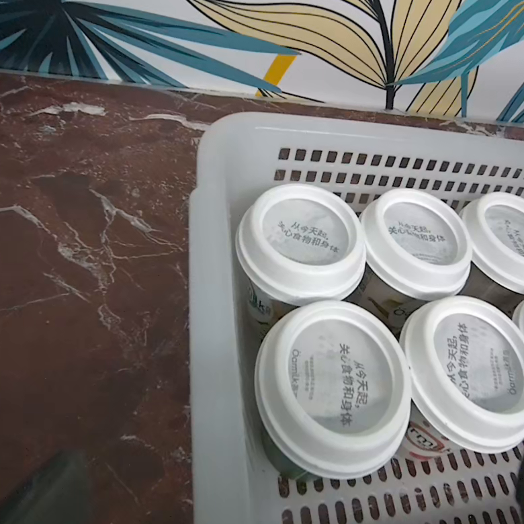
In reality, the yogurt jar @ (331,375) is 7 centimetres wide.
